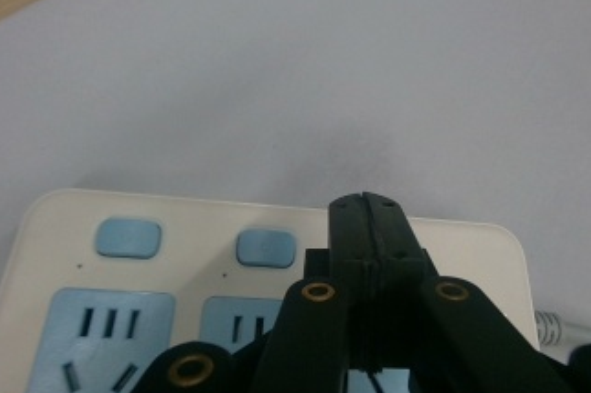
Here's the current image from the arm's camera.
Tell me the width of the blue switch at [266, 247] in the real world.
Answer: 1.2 cm
What's your best estimate of how long the blue switch at [266, 247] is?
(1) 3.5 cm
(2) 1.8 cm
Answer: 2
camera to the strip at [46, 247] distance pls
(1) 39.1 cm
(2) 26.2 cm
(3) 17.5 cm
(4) 11.7 cm
Answer: 4
Give the 3D distance separating the blue switch at [266, 247] and the strip at [46, 247].
(1) 12.6 cm
(2) 6.5 cm
(3) 3.3 cm
(4) 24.4 cm
Answer: 2
